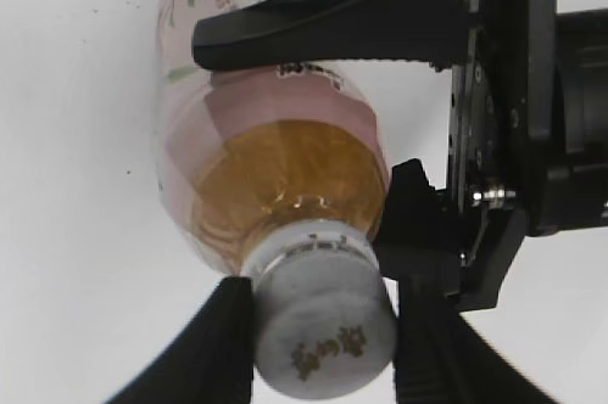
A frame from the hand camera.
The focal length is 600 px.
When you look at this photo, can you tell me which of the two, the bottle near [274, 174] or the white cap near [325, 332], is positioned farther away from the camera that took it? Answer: the bottle
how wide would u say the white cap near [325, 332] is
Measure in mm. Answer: approximately 25 millimetres
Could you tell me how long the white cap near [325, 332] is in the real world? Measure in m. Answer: approximately 0.036 metres
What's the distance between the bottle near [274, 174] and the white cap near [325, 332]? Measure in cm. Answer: approximately 4.3 centimetres
